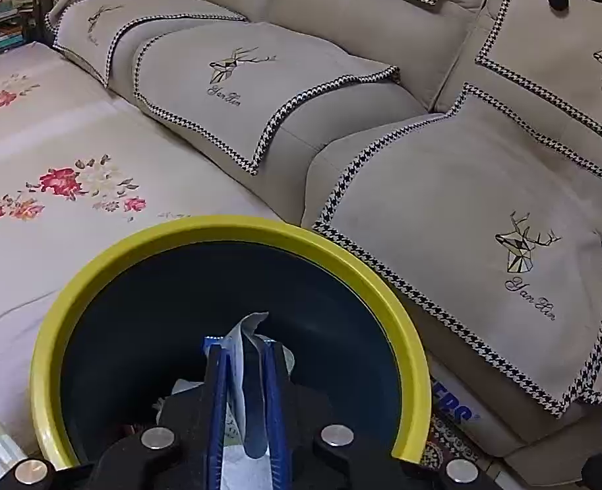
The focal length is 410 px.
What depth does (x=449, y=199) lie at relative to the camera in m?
0.730

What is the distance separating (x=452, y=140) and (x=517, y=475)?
794mm

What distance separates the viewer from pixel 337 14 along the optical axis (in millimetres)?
1225

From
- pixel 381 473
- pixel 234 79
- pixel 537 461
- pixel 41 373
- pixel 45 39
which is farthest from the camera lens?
pixel 45 39

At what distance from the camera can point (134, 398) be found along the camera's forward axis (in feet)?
1.003

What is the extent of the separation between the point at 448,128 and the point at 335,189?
37.5 centimetres

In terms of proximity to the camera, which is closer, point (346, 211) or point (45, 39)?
point (346, 211)

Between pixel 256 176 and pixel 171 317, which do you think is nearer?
pixel 171 317

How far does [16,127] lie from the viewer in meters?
1.103

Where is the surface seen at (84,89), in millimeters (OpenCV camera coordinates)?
(-816, -620, 1329)

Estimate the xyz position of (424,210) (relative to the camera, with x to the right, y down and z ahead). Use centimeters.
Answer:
(22.8, -6.3, 72.1)

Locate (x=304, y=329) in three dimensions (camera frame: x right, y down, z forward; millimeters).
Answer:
(3, 68, 321)

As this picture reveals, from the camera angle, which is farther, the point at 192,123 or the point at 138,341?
the point at 192,123

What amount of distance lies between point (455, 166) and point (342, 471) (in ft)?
2.665

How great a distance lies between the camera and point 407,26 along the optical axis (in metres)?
1.104

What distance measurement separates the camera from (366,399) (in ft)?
0.891

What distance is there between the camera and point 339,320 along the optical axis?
29.8cm

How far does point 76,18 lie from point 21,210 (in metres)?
0.964

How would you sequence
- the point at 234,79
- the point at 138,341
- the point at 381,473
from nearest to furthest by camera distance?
the point at 381,473 → the point at 138,341 → the point at 234,79

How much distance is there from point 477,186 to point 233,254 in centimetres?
63.5

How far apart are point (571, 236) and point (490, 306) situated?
29.6 centimetres

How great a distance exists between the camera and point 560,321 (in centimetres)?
60.2

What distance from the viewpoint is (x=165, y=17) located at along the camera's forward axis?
1.204 metres
